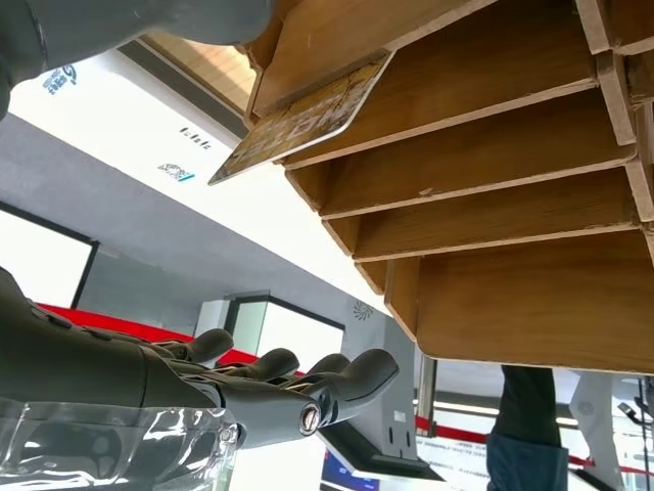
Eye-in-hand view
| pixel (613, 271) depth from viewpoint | 17.4 cm. |
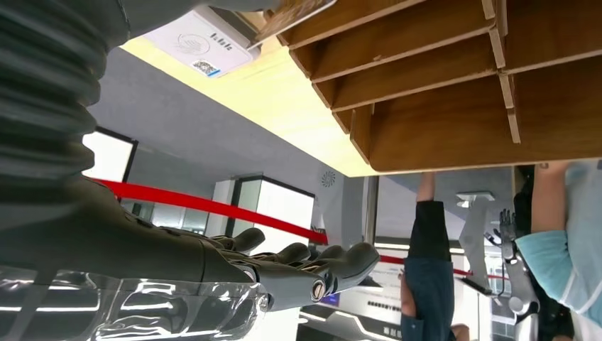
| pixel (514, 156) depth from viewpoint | 17.4 cm. |
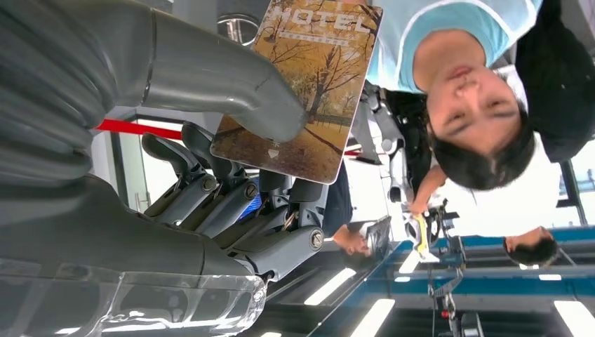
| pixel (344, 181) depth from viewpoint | 212.3 cm. |
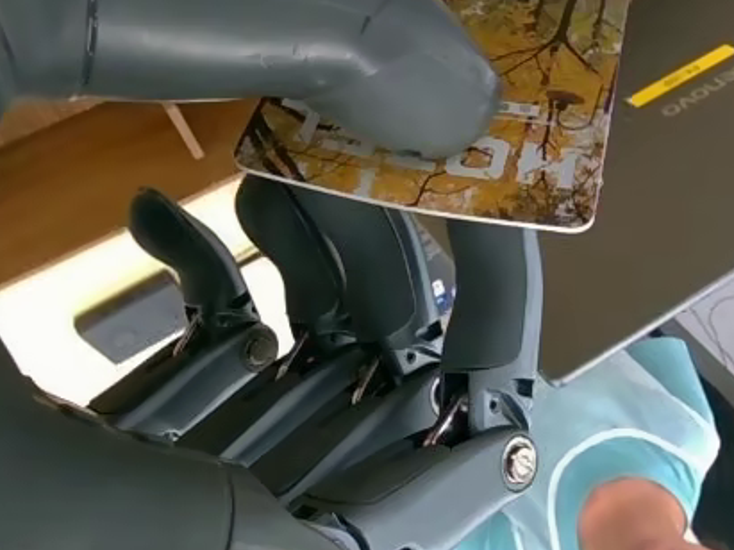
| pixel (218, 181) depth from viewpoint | 29.6 cm. |
